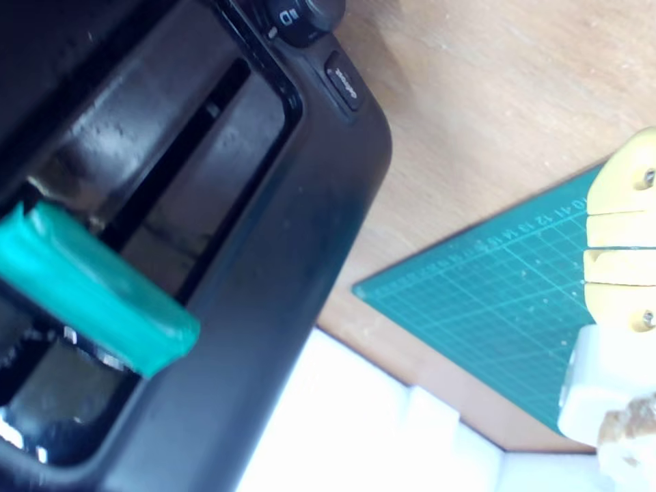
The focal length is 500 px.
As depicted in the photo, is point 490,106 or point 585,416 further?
point 585,416

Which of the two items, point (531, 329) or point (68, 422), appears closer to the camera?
point (68, 422)

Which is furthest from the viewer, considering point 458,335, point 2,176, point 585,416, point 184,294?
point 458,335

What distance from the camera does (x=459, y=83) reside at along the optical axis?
0.301m

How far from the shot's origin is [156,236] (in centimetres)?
18.2

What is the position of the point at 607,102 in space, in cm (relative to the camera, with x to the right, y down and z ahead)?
(14.6, -7.5, 27.4)

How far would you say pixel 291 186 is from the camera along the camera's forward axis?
0.762ft

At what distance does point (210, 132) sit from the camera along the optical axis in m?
0.204

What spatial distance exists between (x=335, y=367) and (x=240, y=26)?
49.4cm

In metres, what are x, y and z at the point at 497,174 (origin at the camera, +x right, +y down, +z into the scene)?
(0.112, -0.047, 0.342)

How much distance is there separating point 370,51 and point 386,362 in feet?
1.449

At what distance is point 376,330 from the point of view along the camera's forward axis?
1.964ft

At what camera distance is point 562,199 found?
33.2 cm

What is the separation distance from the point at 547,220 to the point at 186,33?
0.862 feet

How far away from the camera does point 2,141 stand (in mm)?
150

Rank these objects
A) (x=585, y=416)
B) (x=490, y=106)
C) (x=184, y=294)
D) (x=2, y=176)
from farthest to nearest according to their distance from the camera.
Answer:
(x=585, y=416) > (x=490, y=106) > (x=184, y=294) > (x=2, y=176)

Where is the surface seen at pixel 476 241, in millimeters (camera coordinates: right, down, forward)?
(115, -3, 399)

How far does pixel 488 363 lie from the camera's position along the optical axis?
540 millimetres

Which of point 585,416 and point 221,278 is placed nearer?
point 221,278

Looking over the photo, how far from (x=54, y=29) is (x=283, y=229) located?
4.47 inches

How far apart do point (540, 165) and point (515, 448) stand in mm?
512

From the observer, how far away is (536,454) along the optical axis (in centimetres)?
67.3

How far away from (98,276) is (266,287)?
0.085 metres
